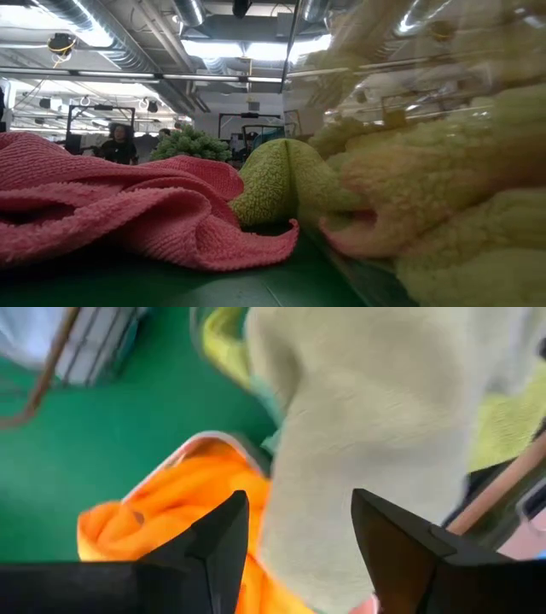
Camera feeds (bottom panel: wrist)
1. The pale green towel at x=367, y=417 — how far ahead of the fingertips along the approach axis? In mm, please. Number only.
55
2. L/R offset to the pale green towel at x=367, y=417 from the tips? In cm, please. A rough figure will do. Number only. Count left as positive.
-4
